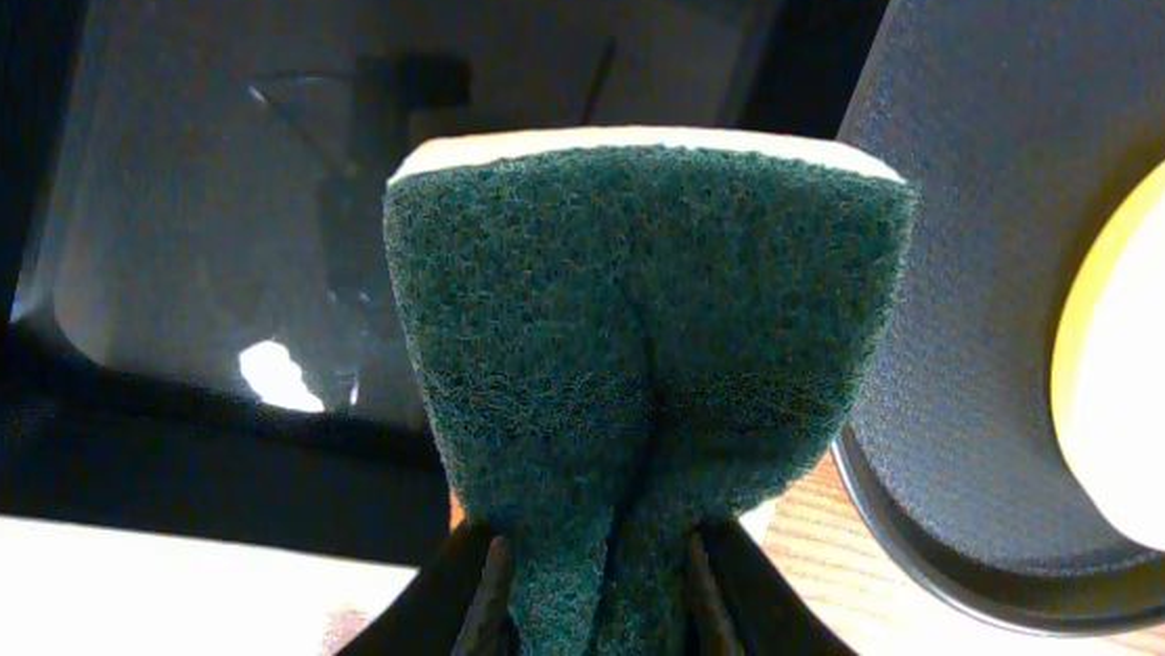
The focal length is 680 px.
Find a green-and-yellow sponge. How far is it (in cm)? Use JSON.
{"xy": [644, 323], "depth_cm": 7.8}
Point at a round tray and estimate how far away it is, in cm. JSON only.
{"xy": [1031, 93], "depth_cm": 23.4}
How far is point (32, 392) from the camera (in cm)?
17.3
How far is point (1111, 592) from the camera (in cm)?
30.9
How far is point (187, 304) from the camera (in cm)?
18.1
